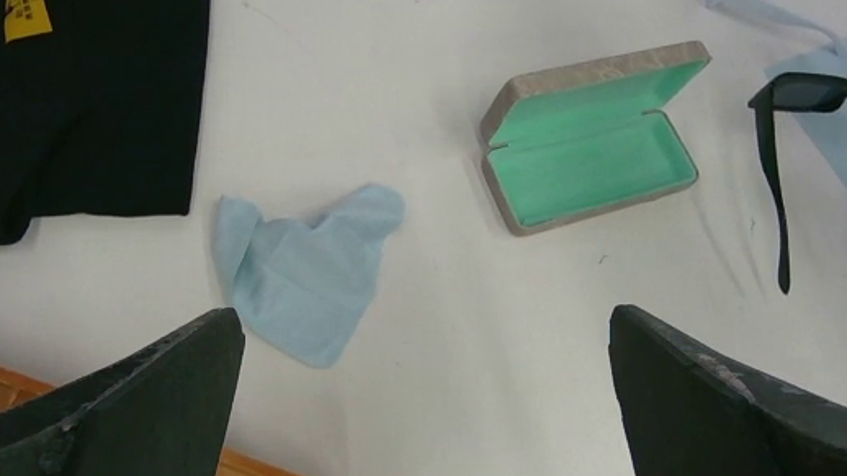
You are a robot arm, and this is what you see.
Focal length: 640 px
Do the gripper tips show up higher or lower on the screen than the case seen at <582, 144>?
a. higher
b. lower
b
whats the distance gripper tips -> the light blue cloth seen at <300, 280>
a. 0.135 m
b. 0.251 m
b
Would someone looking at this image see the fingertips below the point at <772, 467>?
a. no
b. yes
a
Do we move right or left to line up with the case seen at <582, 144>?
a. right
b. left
a
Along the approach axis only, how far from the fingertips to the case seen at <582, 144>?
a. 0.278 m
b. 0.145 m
a
